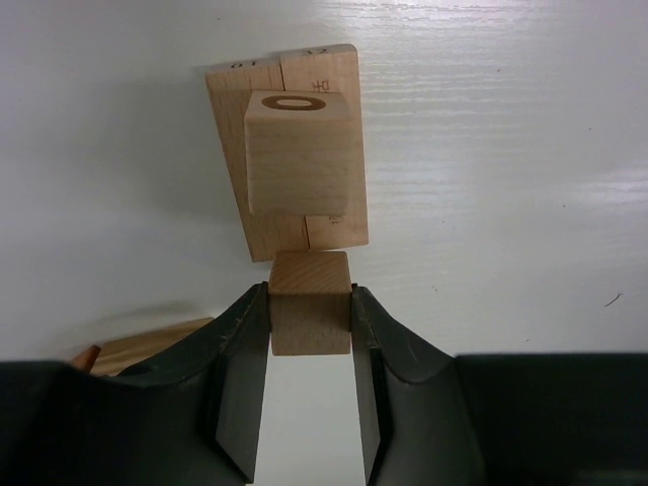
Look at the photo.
(1) Quick one: depth of pixel [425, 32], in cm?
Solution: Approximately 13.5 centimetres
(2) Camera-to-pixel [91, 250] range, in cm?
Solution: Approximately 17.0 centimetres
(3) How much depth separates pixel [471, 441] from pixel [25, 347], in cm?
Solution: Approximately 16.2 centimetres
(4) Need the farther of pixel [413, 101] and pixel [25, 281] from the camera.
Solution: Pixel [25, 281]
(5) How long would a straight line from pixel [25, 281] to pixel [413, 101] be, in cm?
Solution: Approximately 18.3 centimetres
(6) Estimate how far from the lens pixel [53, 230] is. [cm]
Solution: Approximately 16.2 centimetres
(7) Measure pixel [25, 347] to pixel [471, 441], straight line. [cm]
Solution: Approximately 23.3 centimetres
